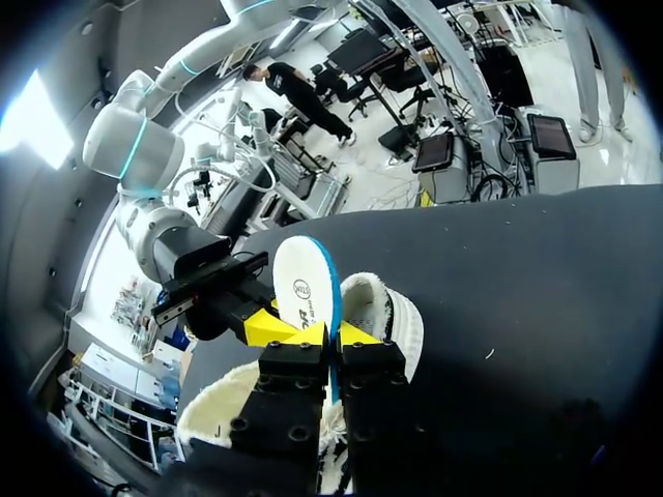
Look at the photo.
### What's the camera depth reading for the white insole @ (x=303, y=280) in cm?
Close to 12.0 centimetres.

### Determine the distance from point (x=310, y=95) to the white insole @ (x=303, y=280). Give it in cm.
approx 276.0 centimetres

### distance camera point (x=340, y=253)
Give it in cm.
Looks like 27.5 centimetres.

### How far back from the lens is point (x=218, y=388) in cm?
Point (x=218, y=388) sits about 9.8 centimetres away.

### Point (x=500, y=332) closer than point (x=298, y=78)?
Yes

